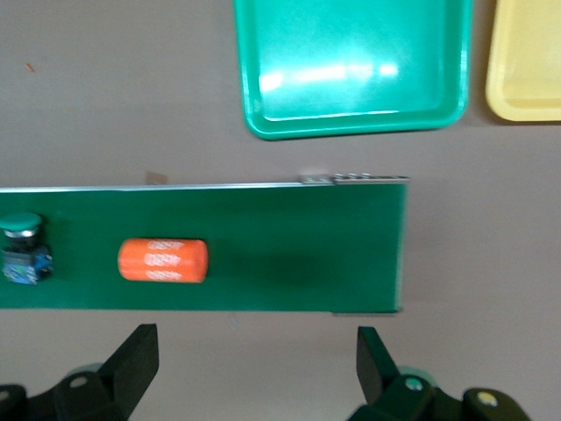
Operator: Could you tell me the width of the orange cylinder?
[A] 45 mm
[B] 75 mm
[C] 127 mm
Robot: [A] 45 mm
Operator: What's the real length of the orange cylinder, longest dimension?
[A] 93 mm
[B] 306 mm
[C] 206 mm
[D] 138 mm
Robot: [A] 93 mm
